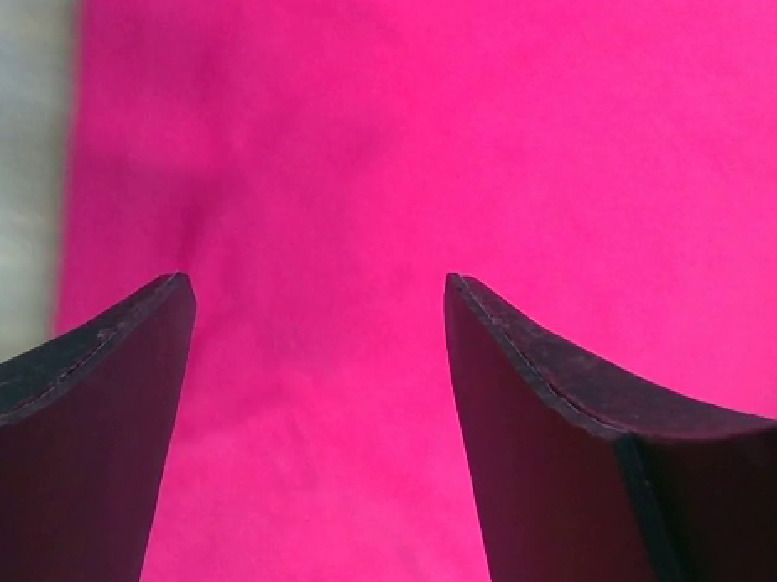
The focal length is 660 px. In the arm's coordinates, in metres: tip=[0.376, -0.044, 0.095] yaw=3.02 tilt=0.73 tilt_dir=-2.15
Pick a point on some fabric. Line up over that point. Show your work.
Fabric: at (393, 54)
Where the gripper would land: (242, 211)
Offset right in the image ≈ 0.053 m
Offset up in the image ≈ 0.050 m
Image right, in the arm's axes = (cos(yaw), sin(yaw)) = (cos(3.02), sin(3.02)) = (-0.993, 0.121)
Image up, in the arm's axes = (-sin(yaw), cos(yaw)) = (-0.121, -0.993)
Move = offset right × image right + offset up × image up = 0.053 × (-0.993, 0.121) + 0.050 × (-0.121, -0.993) = (-0.059, -0.043) m
Goal = tip + move = (0.376, -0.044) + (-0.059, -0.043) = (0.317, -0.087) m
Length of the move = √((-0.059)² + (-0.043)²) = 0.073 m
Lined up before the move (within 0.02 m)? 0.073 ≥ 0.02, so no
